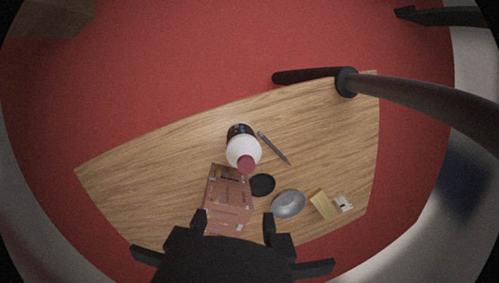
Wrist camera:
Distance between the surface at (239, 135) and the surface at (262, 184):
218 millimeters
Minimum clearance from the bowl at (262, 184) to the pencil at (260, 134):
52 millimeters
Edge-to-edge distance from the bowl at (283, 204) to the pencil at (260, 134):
68 millimeters
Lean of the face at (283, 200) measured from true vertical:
90 degrees
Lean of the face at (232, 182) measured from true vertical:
0 degrees
